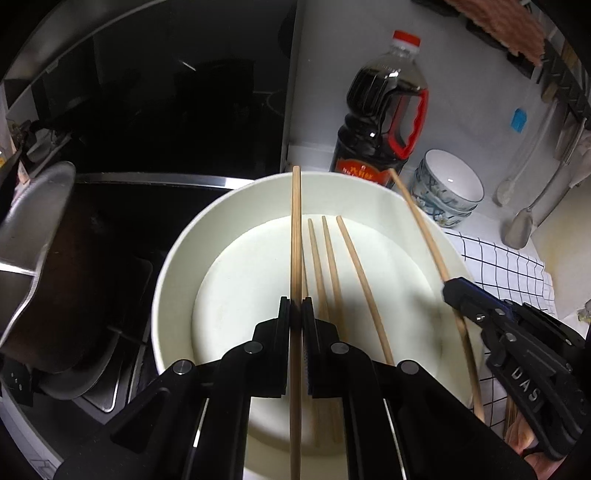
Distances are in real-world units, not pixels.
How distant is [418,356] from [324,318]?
111 millimetres

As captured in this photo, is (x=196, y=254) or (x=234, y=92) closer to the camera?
(x=196, y=254)

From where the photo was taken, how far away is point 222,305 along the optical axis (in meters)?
0.201

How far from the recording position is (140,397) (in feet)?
0.153

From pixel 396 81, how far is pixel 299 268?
224 mm

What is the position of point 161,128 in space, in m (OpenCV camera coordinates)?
(-0.199, -0.176, 0.260)

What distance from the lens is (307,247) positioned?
0.813ft

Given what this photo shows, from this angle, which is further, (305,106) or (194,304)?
(305,106)

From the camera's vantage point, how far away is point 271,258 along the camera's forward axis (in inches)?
9.33

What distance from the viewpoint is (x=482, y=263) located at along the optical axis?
289 millimetres

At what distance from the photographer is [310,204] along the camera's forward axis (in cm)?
26.3

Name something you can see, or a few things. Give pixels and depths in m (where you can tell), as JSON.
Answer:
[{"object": "metal pan", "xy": [33, 229]}, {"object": "round cream tray", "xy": [177, 259], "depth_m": 0.167}, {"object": "spatula", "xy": [521, 229]}, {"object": "dark soy sauce bottle", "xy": [384, 111], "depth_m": 0.204}]

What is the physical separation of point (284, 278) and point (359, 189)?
0.431ft

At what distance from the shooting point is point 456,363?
161mm

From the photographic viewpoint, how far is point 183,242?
6.74 inches

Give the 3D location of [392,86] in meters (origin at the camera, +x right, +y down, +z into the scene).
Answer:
(0.103, -0.171, 0.181)

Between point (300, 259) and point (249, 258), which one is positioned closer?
point (300, 259)

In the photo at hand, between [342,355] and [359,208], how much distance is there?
0.217 metres
